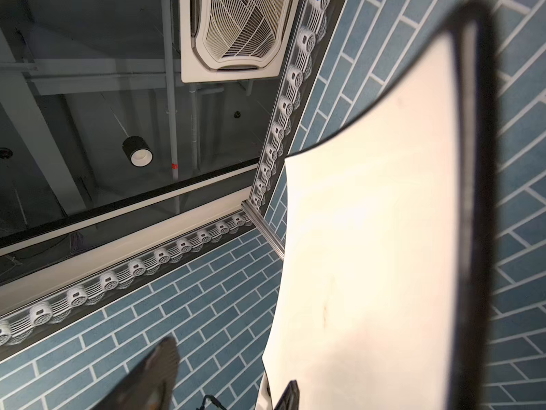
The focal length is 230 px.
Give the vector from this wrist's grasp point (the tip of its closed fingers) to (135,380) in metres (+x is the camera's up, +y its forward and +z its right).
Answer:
(0.007, -0.028, -0.039)

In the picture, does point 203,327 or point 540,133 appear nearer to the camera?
point 540,133

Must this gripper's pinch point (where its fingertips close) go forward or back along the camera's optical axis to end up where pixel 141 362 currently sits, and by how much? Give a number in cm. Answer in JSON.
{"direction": "back", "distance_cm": 2.4}

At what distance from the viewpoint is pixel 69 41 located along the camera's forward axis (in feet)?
5.367

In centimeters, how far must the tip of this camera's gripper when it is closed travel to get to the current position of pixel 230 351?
69.6

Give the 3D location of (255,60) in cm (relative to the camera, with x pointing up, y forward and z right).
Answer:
(110.3, 193.8, -14.1)

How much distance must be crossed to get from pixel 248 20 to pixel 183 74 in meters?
0.581

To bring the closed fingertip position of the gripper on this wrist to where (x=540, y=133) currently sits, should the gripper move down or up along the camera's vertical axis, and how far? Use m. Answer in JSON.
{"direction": "up", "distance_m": 0.155}

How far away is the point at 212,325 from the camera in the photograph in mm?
708

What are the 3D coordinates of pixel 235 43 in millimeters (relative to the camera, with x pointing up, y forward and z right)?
(1096, 1727, -272)

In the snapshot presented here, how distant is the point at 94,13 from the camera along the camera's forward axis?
1690 mm

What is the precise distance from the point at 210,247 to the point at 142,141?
129.7 cm

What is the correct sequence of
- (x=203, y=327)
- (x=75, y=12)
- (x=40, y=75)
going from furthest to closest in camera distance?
1. (x=75, y=12)
2. (x=40, y=75)
3. (x=203, y=327)

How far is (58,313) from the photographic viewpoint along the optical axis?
0.616 m

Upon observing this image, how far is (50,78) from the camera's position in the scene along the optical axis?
1527 mm

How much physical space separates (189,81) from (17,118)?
108.8cm

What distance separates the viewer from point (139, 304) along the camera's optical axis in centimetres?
68.4

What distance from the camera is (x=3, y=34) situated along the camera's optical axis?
145.8 cm

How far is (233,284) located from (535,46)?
83.8 centimetres

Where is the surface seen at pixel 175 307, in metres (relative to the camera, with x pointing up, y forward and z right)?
(-0.299, 0.707, -0.303)

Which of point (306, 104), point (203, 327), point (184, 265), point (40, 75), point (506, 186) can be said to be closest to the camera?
point (506, 186)

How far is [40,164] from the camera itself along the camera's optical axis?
1714mm

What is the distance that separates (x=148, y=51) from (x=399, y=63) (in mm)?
2056

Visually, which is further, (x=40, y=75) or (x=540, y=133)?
(x=40, y=75)

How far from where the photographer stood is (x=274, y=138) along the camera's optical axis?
0.776m

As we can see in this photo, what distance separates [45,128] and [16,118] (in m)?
0.138

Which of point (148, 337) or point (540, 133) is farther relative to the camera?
point (148, 337)
